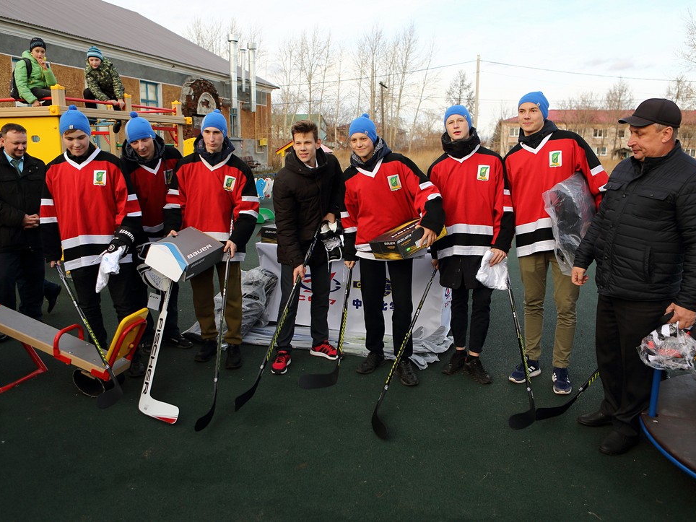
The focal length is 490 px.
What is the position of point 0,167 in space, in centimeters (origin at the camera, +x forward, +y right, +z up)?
(410, -287, 77)

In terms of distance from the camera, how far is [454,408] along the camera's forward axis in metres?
3.23

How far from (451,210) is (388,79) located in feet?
113

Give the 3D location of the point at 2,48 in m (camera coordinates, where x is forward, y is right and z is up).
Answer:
(14.38, -9.97, 6.15)

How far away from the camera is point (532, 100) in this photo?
3241 mm

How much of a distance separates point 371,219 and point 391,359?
1.21m

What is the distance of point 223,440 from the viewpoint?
290 cm

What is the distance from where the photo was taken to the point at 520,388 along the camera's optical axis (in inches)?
138

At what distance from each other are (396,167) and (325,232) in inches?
29.2

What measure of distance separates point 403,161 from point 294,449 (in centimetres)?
201

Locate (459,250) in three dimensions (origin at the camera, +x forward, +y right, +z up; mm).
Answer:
(3467, 786, 77)

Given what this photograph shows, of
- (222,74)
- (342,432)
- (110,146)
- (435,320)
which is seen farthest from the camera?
(222,74)

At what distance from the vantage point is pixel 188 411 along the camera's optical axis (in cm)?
324

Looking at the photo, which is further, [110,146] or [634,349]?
[110,146]

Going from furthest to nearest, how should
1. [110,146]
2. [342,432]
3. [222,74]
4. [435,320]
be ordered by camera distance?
1. [222,74]
2. [110,146]
3. [435,320]
4. [342,432]

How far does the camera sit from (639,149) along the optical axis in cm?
250

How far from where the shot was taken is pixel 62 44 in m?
16.3

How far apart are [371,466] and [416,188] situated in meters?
1.82

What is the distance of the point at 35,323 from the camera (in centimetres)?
352

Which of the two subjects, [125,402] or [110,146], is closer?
[125,402]

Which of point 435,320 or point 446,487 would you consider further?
point 435,320

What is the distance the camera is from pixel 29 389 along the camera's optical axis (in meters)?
3.51

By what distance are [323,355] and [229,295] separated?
0.91m
